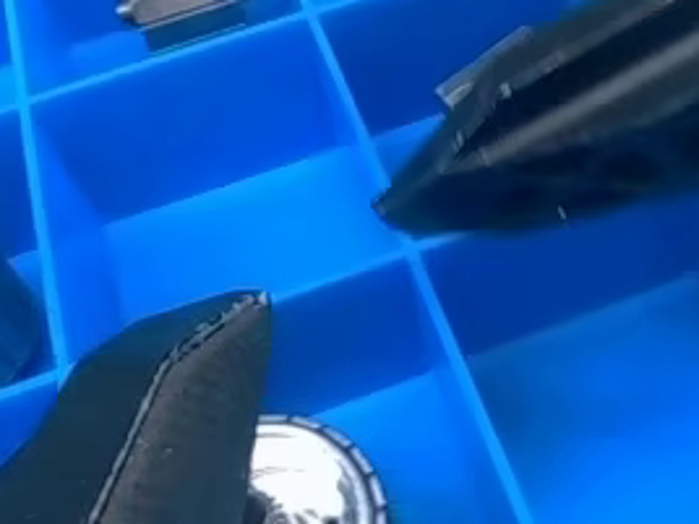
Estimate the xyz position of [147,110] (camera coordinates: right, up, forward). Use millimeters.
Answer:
(-36, 28, 191)

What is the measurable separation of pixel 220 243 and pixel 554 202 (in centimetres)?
8.7

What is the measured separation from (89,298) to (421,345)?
5.5 centimetres

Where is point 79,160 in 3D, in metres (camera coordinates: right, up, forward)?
(-0.048, 0.019, 0.194)

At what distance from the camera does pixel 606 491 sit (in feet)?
0.528

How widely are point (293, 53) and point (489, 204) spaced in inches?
2.78

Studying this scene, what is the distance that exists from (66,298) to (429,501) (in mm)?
64

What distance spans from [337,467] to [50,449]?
0.078 metres

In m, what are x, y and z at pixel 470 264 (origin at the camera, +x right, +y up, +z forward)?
(0.019, 0.000, 0.160)

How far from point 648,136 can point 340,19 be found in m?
0.085

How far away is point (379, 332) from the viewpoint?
0.541ft

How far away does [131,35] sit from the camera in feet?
0.760

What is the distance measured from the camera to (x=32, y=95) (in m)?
0.190

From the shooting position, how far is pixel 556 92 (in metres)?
0.123

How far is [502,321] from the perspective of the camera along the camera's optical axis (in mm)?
173

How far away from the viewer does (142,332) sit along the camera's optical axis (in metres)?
0.091

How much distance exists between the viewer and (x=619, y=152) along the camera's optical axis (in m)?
0.121

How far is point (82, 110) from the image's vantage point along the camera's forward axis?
0.187 metres
